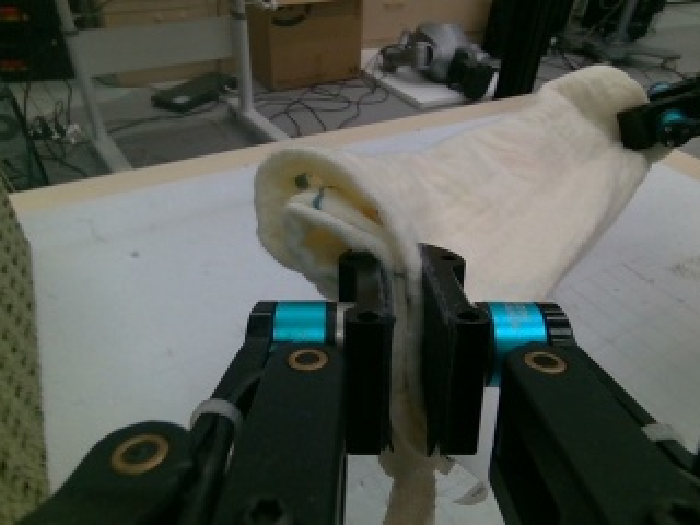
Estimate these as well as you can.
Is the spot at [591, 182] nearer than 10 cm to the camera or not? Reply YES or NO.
NO
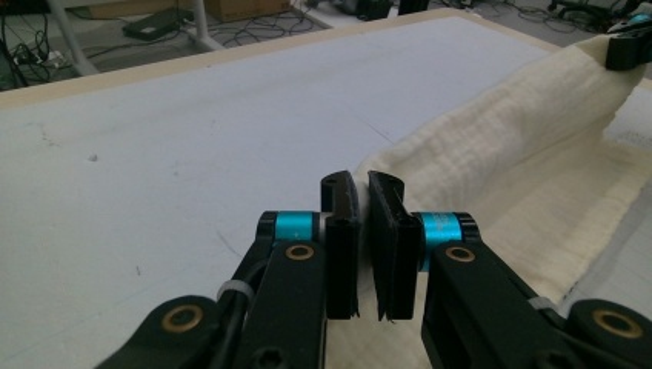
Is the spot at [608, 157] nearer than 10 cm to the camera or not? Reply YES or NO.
NO
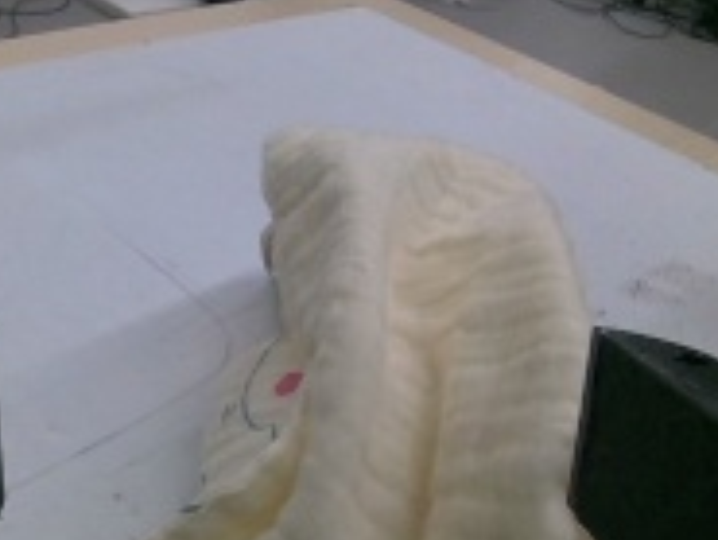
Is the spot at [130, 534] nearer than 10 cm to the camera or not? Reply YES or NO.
NO
